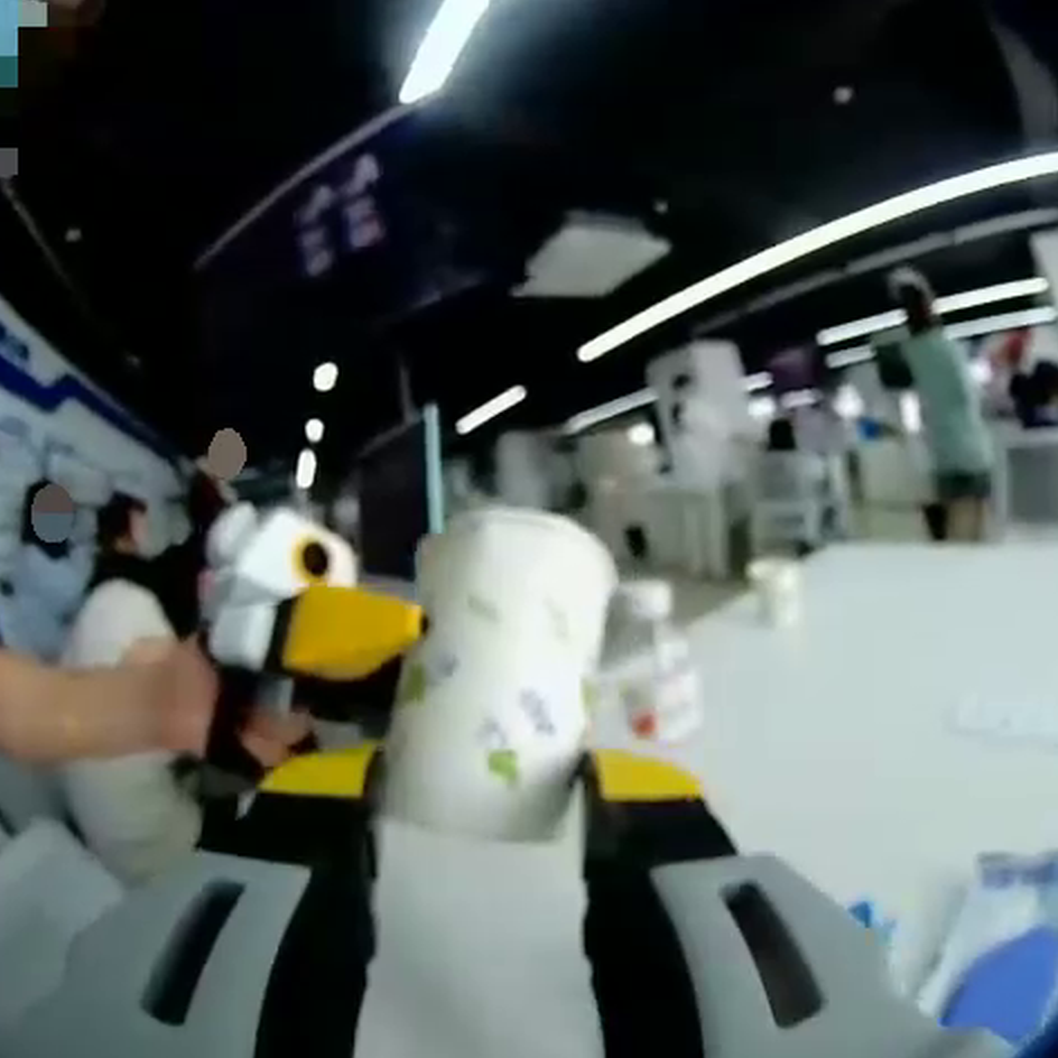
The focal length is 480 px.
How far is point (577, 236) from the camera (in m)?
2.52
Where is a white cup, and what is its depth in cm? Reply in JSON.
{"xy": [774, 577], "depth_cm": 56.0}
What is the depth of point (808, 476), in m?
2.33
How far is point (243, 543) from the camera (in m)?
0.23
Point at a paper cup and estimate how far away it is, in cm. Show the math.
Pixel: (514, 583)
Edges: (408, 657), (584, 687)
Span in pixels = sqrt((584 - 408)**2 + (687 - 657)**2) = 179 px
Physical span ~ 4.5 cm
Depth = focal length * physical span / span in pixels = 480 * 4.5 / 179 = 12.1 cm
